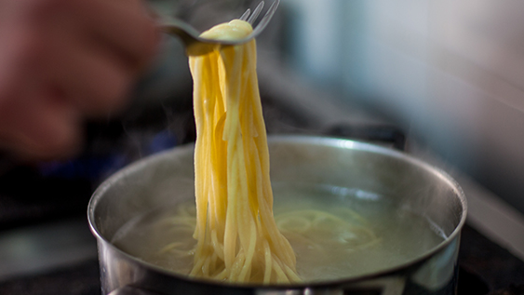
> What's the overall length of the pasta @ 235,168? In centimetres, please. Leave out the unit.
14.2
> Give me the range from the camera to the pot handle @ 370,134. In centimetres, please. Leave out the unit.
68.0
